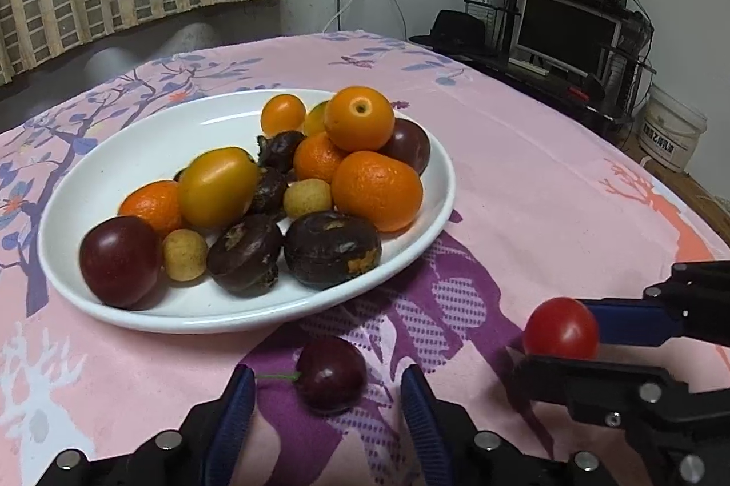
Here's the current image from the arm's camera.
Input: Find the real distance, not the image one, between the pink desk at (x=532, y=197) and the dark red cherry at (x=332, y=374).
[a] 20 cm
[b] 32 cm
[c] 13 cm
[d] 8 cm
Output: [a] 20 cm
Input: Is the dark red cherry at (x=332, y=374) nearer to the camera than the pink desk at (x=532, y=197), or the other way round?
[a] the dark red cherry
[b] the pink desk
Output: [a] the dark red cherry
Input: the depth at the white oval plate at (x=149, y=151)?
[a] 13 cm
[b] 24 cm
[c] 4 cm
[d] 7 cm
Output: [b] 24 cm
